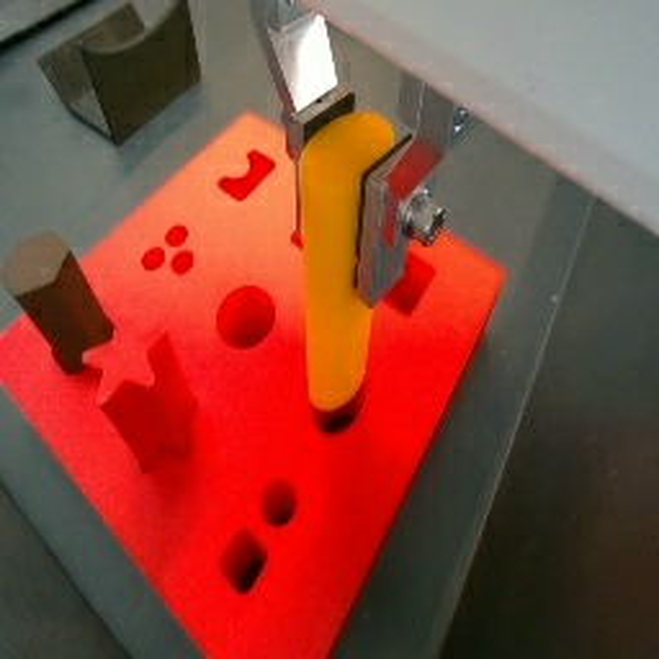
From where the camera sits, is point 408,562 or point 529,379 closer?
point 408,562

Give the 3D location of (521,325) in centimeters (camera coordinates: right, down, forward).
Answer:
(15.0, -0.4, 30.1)

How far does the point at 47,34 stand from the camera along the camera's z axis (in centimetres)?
50.5

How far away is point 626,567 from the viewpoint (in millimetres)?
138

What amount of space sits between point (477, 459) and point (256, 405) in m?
0.143

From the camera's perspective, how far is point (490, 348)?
292mm

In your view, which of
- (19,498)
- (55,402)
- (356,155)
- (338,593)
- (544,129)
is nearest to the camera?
(544,129)

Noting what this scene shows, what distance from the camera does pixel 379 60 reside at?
475mm

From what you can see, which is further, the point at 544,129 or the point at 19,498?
the point at 19,498

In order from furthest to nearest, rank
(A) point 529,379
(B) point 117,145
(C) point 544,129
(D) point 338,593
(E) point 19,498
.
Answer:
1. (B) point 117,145
2. (A) point 529,379
3. (E) point 19,498
4. (D) point 338,593
5. (C) point 544,129

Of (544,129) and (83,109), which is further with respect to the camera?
(83,109)

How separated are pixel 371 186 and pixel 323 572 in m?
0.134

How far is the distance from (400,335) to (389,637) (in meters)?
0.122

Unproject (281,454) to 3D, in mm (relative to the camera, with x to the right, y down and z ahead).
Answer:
(-20, 47, 206)

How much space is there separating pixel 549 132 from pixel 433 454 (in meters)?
0.212

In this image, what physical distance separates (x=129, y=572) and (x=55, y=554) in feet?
0.151

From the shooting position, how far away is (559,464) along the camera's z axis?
0.205 m

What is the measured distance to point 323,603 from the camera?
0.175 meters

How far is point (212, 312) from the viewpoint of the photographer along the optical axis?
24.6cm

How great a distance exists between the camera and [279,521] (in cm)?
21.3

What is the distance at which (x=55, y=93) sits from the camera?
1.459ft

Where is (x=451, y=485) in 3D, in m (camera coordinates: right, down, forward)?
(0.080, 0.071, 0.247)

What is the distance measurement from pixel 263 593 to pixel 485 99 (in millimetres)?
168
